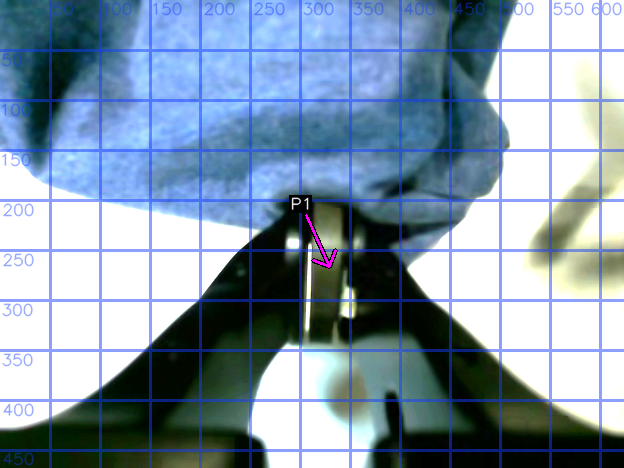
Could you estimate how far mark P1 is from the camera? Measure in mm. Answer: 92 millimeters
